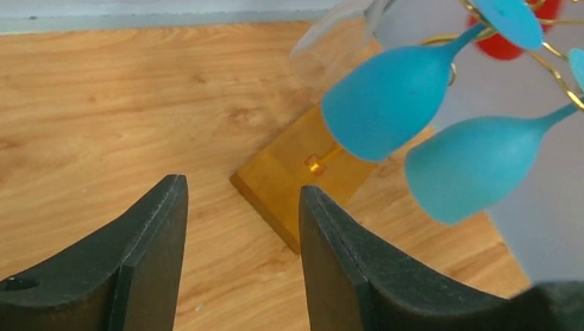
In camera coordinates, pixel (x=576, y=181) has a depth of 807 mm.
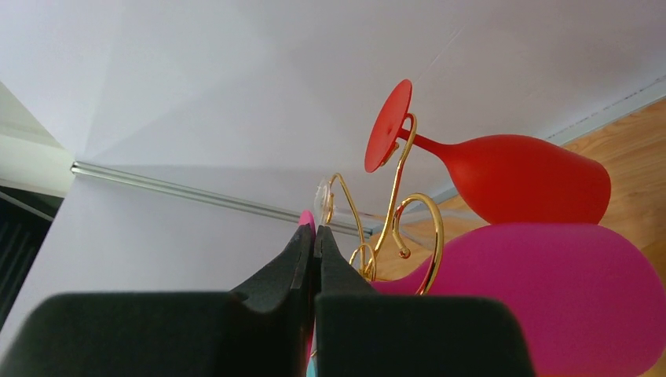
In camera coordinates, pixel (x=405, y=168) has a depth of 720 mm.
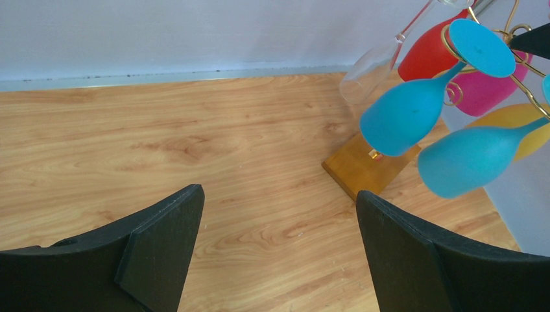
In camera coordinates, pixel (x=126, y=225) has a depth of 90 mm.
